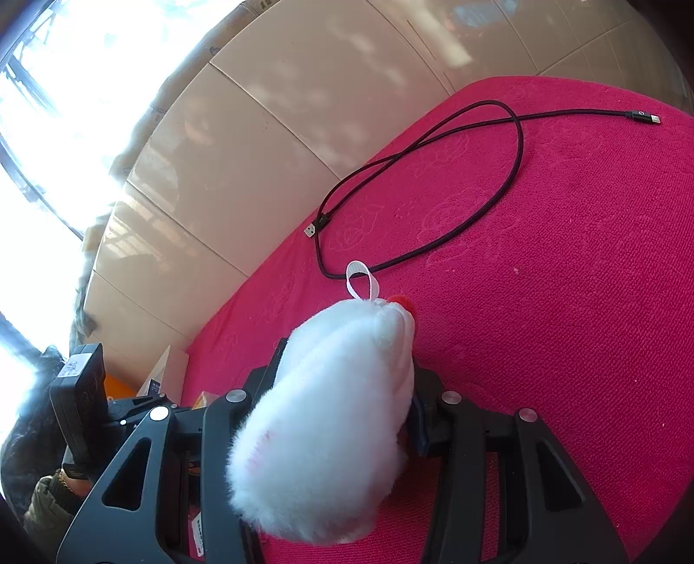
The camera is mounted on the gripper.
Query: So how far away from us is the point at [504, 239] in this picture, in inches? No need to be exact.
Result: 5 inches
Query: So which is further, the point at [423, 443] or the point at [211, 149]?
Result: the point at [211, 149]
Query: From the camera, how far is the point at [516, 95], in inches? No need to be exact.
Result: 7 inches
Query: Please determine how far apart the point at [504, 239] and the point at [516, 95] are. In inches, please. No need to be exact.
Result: 7 inches
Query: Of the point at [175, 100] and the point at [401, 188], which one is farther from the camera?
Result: the point at [175, 100]
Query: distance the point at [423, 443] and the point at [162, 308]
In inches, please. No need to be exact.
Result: 19 inches
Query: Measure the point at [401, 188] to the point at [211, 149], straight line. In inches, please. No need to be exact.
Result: 9 inches
